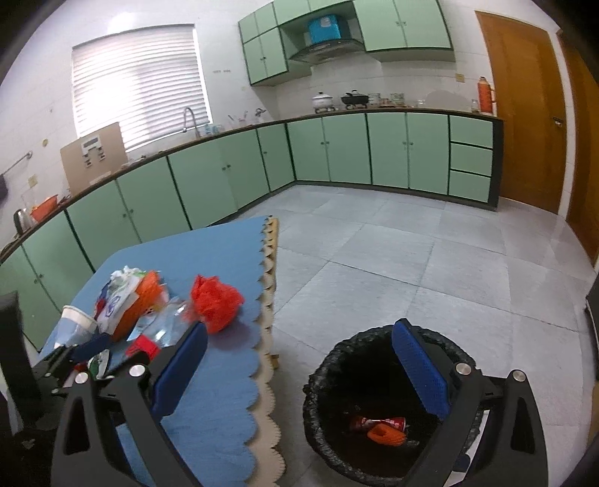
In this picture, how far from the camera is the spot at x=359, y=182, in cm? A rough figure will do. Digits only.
211
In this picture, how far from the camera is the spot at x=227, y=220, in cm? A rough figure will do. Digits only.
200
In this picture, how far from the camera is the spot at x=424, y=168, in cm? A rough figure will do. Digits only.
163
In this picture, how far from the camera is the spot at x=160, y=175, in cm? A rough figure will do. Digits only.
141
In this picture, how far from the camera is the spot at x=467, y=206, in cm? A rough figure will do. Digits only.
152
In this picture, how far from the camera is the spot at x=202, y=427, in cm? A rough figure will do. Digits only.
16
